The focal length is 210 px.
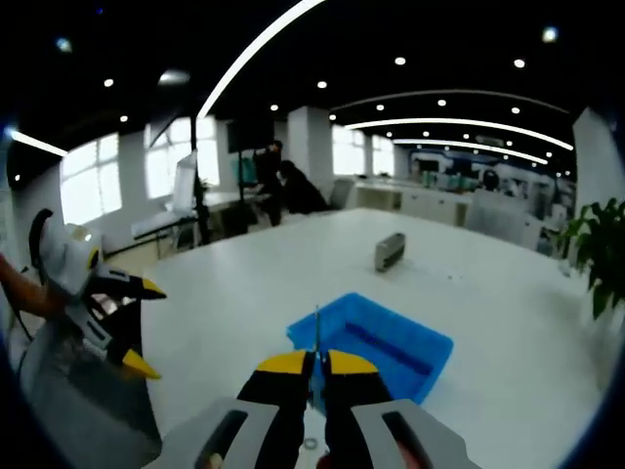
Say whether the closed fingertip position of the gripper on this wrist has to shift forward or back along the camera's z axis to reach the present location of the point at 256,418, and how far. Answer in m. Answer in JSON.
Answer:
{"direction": "back", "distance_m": 0.080}

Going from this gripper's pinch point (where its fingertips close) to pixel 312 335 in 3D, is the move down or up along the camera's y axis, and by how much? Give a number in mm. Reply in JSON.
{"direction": "down", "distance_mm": 52}

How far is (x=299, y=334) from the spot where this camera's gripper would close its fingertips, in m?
0.114

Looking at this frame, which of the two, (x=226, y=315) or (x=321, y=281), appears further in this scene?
(x=321, y=281)

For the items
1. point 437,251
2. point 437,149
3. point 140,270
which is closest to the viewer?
point 437,251

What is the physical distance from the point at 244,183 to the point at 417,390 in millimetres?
1887

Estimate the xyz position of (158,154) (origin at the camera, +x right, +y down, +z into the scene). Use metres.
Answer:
(-3.155, -1.904, 2.973)

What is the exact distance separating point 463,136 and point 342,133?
3.054 meters

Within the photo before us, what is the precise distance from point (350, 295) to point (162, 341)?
1.043 feet

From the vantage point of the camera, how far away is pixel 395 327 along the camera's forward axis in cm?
24.3

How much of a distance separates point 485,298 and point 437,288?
0.122 metres

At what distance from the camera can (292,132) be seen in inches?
144.32

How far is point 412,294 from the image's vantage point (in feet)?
1.218

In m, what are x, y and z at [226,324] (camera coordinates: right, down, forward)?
(-0.148, 0.126, 0.307)

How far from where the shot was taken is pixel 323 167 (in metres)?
3.879

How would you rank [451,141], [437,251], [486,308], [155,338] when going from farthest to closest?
1. [451,141]
2. [437,251]
3. [486,308]
4. [155,338]

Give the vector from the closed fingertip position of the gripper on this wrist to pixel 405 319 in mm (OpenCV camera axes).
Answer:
(110, 27, 108)

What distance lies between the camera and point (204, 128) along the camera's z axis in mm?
3351

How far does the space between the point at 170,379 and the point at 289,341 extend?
0.616 ft

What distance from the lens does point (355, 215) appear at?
103.4 centimetres

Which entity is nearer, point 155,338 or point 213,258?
point 155,338

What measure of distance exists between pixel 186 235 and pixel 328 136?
3.298 m

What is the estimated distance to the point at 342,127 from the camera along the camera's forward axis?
454.2cm

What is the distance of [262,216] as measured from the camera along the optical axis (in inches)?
91.10

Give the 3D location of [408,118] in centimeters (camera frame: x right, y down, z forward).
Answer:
(198.5, -276.9, 343.7)

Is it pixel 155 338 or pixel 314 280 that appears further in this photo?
pixel 314 280

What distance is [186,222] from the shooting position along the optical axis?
660 mm
